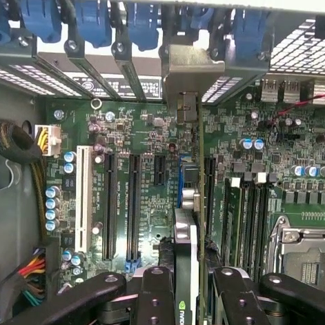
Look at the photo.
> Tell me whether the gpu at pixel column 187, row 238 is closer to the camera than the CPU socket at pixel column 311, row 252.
Yes
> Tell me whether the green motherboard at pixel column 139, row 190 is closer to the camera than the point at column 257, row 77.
No
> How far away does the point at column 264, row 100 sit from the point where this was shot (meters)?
0.210 m
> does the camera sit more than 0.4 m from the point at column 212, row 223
No
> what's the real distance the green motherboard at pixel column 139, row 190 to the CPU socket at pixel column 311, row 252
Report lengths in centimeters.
15.9 cm
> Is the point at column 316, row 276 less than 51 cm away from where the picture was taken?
Yes
